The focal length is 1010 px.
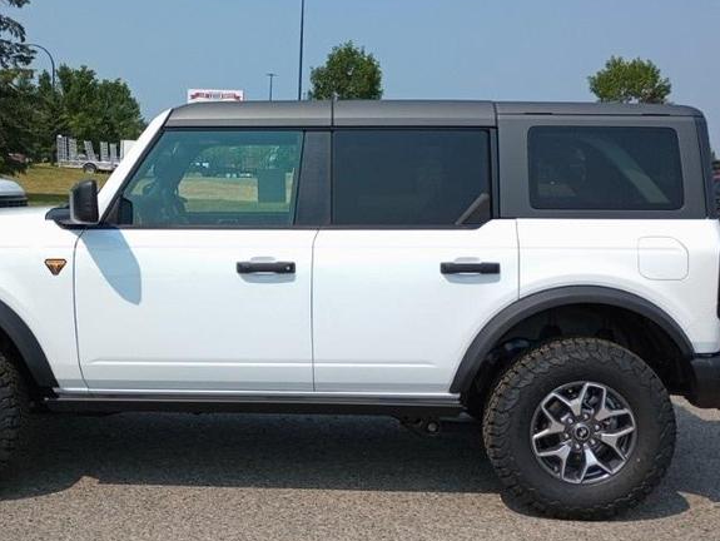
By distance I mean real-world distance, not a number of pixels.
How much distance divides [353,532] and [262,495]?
0.64m

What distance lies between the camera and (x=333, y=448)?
5772 mm

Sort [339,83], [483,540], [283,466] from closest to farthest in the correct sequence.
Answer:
[483,540], [283,466], [339,83]

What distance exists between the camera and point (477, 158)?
15.7 ft

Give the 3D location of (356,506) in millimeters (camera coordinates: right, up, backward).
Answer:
(-19, -1126, -4801)

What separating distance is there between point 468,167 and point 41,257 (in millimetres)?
2044

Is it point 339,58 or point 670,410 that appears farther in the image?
point 339,58

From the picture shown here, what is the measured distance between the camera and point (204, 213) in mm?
4756

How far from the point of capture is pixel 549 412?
15.3 feet

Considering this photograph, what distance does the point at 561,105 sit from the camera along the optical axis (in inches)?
192

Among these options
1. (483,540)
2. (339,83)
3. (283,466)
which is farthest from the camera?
(339,83)

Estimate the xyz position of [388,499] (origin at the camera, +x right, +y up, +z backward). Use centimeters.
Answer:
(14, -112, -493)

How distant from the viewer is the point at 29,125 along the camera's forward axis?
79.0 feet

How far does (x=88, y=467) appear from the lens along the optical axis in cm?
524

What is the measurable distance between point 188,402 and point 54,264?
90 cm

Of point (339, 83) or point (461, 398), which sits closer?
point (461, 398)

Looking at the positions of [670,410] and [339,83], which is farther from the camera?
[339,83]

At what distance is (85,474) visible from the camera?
5133mm

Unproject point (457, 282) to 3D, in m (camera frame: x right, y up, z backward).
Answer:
(0.44, -0.05, -4.61)

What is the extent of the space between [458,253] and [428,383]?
24.3 inches

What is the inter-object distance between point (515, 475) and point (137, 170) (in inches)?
88.6

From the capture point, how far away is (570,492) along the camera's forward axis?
4628 mm

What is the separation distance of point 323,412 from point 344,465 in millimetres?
816
